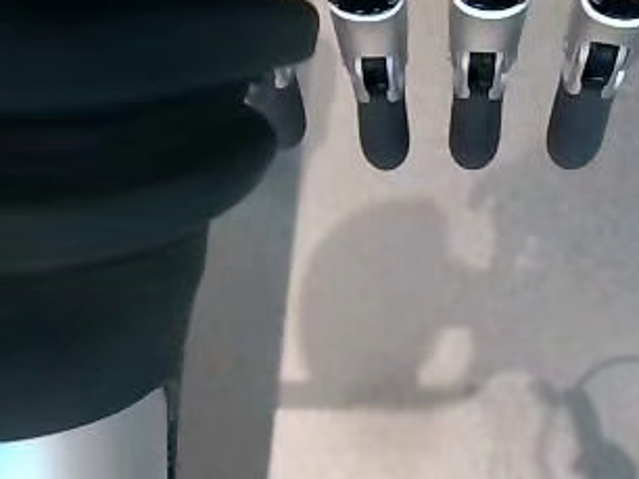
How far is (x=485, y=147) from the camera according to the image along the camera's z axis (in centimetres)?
19.3

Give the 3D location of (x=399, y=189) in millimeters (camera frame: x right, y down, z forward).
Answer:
(69, -43, 565)

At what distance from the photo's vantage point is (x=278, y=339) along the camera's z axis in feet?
1.873

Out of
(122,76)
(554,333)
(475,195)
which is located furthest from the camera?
(475,195)

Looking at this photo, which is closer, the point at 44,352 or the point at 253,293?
the point at 44,352

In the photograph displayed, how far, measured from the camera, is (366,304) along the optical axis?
1.797 feet

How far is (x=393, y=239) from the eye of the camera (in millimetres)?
555

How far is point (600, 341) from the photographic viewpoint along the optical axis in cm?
46.2

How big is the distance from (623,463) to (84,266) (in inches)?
18.18

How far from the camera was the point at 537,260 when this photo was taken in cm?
50.0

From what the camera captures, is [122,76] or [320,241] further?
[320,241]

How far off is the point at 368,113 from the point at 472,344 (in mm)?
353

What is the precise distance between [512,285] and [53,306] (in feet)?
1.541

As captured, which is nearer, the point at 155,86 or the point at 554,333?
the point at 155,86

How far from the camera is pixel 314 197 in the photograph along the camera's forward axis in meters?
0.596

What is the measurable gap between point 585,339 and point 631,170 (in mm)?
137

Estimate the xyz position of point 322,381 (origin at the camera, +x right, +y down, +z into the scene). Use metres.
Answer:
(0.003, 0.119, 0.543)

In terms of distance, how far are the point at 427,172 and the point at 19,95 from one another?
1.708 ft

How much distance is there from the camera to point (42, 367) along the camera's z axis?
2.90 inches

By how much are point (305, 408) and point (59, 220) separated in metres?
0.502

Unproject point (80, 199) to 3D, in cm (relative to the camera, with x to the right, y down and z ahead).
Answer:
(-2.0, -0.3, 6.1)

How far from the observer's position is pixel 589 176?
0.503 metres

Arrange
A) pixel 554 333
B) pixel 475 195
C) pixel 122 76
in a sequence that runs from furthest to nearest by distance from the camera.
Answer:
1. pixel 475 195
2. pixel 554 333
3. pixel 122 76
